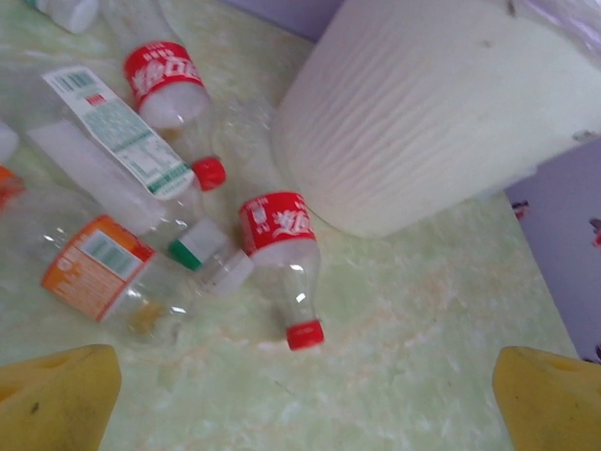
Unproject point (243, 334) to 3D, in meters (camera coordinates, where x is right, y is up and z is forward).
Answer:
(-0.047, -0.090, 0.314)

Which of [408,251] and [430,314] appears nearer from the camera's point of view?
[430,314]

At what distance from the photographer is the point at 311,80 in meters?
0.367

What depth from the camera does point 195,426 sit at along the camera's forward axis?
0.264 meters

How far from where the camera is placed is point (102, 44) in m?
0.363

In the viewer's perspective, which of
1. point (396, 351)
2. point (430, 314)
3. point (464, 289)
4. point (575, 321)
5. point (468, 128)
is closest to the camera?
point (468, 128)

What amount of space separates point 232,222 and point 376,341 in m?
0.191

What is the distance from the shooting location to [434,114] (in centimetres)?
28.0

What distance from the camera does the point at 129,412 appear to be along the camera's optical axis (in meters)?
0.246

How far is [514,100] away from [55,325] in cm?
33.8

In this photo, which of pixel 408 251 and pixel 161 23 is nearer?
pixel 161 23

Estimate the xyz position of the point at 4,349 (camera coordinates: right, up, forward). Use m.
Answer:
(-0.178, -0.075, 0.226)

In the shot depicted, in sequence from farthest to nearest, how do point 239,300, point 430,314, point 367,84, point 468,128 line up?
1. point 430,314
2. point 239,300
3. point 367,84
4. point 468,128

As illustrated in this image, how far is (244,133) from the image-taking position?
1.326ft

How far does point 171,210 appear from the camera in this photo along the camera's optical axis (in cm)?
28.2

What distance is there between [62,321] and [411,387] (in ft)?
1.053

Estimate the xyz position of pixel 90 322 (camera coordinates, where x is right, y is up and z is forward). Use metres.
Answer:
(-0.143, -0.066, 0.257)

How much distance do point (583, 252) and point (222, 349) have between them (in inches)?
27.06

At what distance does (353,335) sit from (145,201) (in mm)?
232

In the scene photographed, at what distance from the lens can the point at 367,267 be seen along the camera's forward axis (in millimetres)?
430

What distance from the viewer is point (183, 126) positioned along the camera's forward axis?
1.104ft

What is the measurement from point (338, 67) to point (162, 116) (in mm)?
159
